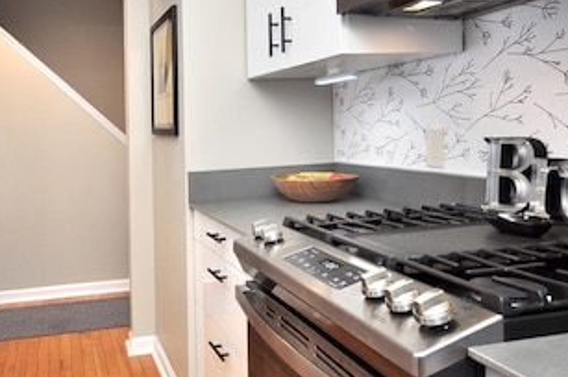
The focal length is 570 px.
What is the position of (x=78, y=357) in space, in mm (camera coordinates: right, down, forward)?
(-1034, 842, 2822)

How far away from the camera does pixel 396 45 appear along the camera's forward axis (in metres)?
1.62

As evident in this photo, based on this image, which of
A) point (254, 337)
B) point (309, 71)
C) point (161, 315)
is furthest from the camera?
point (161, 315)

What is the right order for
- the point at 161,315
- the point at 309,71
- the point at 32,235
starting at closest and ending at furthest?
1. the point at 309,71
2. the point at 161,315
3. the point at 32,235

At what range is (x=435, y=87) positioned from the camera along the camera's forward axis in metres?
1.84

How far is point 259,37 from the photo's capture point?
6.69 feet

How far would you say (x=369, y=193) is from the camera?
7.18 ft

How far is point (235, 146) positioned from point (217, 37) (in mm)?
437

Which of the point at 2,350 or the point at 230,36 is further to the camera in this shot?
the point at 2,350

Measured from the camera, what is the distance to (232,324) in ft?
5.78

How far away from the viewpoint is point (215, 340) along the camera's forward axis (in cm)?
194

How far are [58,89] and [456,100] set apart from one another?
2657 millimetres

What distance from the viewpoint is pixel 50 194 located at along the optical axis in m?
3.59

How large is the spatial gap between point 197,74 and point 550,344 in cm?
159

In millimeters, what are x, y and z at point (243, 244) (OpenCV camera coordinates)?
(-110, 138, 1462)

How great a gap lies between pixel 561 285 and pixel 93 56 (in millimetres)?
4089

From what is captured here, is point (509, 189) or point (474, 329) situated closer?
point (474, 329)

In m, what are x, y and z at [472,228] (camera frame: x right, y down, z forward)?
(0.43, 0.08, 1.45)

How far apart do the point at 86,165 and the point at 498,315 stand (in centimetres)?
326

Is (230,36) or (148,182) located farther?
(148,182)

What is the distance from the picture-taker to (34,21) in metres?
4.12

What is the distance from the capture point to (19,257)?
3540mm

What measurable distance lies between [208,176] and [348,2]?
97 cm
